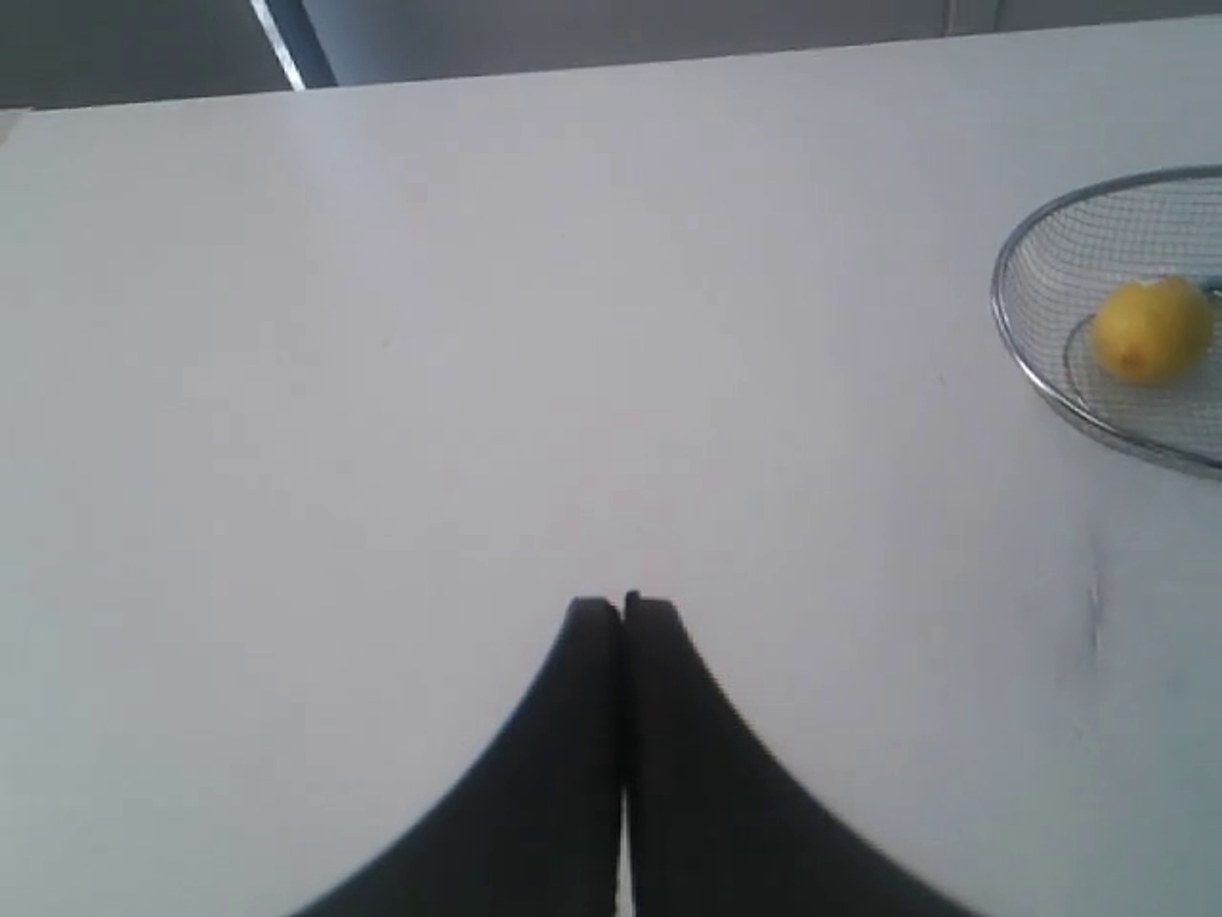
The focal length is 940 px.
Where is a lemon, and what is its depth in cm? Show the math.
Location: (1150, 331)
Opposite edges: (1157, 279), (1157, 384)
Size in pixels = 384 - 279 = 105 px
Physical size ~ 5.6 cm
Depth = focal length * physical size / size in pixels = 940 * 5.6 / 105 = 50.1 cm
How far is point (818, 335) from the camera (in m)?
0.602
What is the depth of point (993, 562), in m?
0.500
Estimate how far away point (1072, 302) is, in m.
0.576
